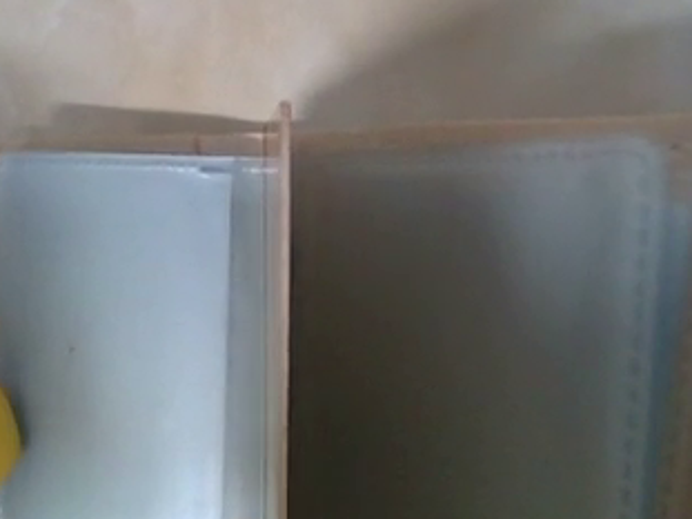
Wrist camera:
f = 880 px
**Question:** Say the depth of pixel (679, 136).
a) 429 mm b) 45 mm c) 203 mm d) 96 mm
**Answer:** d

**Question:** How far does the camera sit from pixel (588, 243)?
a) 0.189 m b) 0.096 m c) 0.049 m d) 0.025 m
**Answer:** b

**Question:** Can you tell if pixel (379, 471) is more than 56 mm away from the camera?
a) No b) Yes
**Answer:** b

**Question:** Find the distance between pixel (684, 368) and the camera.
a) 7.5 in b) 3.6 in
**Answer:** b

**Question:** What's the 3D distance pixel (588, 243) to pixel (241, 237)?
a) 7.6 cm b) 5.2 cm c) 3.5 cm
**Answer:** b

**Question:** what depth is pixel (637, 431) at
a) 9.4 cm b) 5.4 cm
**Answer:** a

